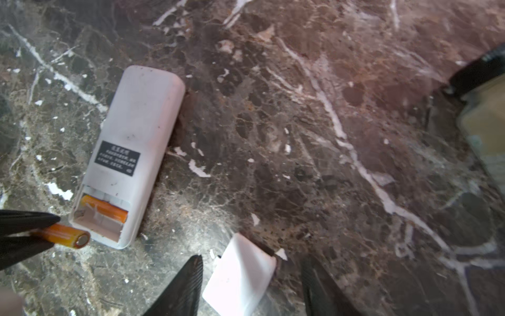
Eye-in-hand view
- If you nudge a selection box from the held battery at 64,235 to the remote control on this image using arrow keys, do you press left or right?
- Right
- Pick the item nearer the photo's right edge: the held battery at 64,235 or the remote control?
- The remote control
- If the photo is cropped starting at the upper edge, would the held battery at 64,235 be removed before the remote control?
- No
